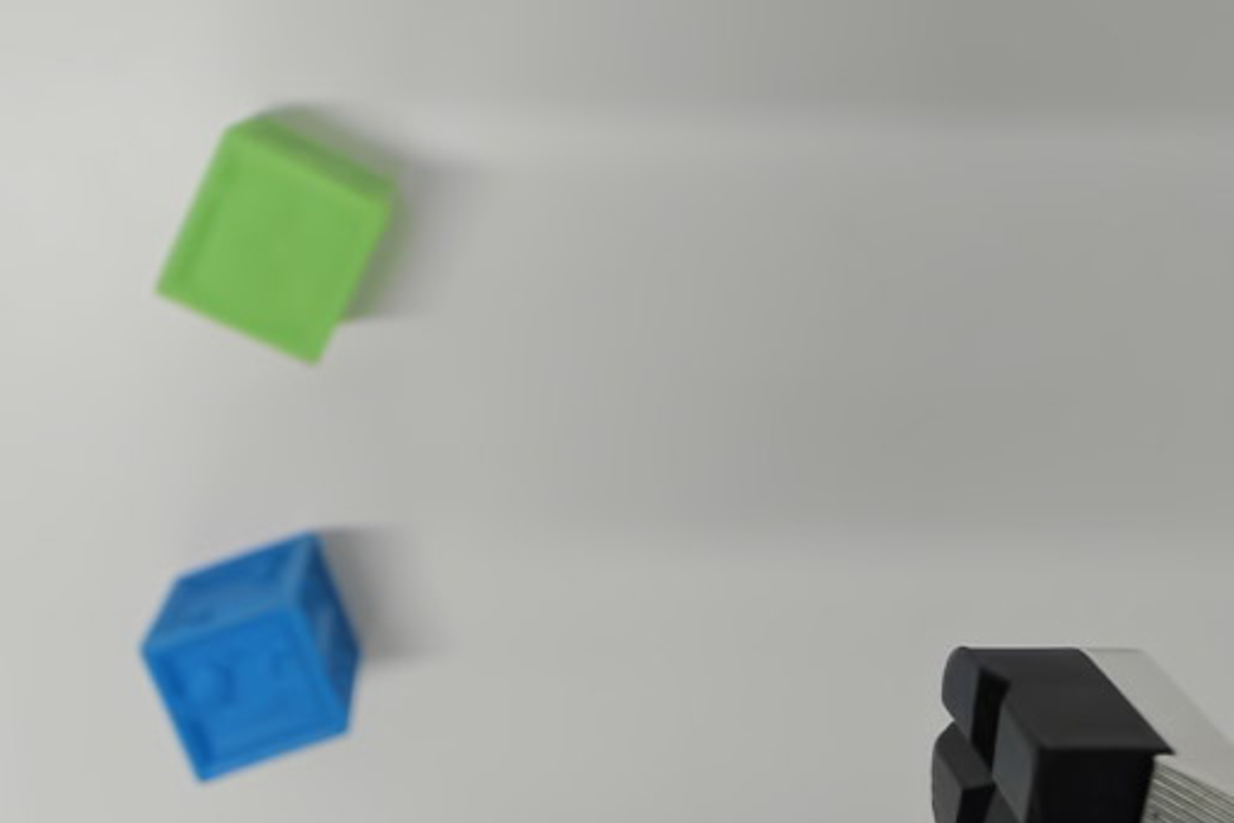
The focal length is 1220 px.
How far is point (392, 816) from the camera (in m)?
0.470
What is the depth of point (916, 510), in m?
0.444
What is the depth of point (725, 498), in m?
0.441
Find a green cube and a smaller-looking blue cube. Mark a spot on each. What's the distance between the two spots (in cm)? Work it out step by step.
Green cube: at (286, 220), depth ≈ 36.2 cm
Smaller-looking blue cube: at (249, 648), depth ≈ 39.5 cm
Gap in the image plane ≈ 13.6 cm
Depth gap = 39.5 - 36.2 = 3.3 cm
Total distance = sqrt(gap in the image plane^2 + depth gap^2) = sqrt(13.6^2 + 3.3^2) = 14.0 cm
